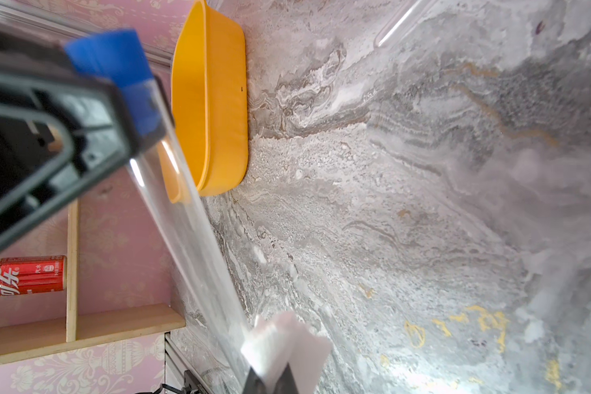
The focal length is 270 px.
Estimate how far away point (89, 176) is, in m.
0.066
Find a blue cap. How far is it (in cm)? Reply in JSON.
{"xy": [107, 55], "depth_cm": 5.8}
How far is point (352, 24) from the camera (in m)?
0.227
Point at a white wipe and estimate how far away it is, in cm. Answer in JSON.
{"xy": [280, 342], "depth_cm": 8.2}
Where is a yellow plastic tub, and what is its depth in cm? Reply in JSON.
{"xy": [210, 55], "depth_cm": 33.3}
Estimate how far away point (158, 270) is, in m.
0.762
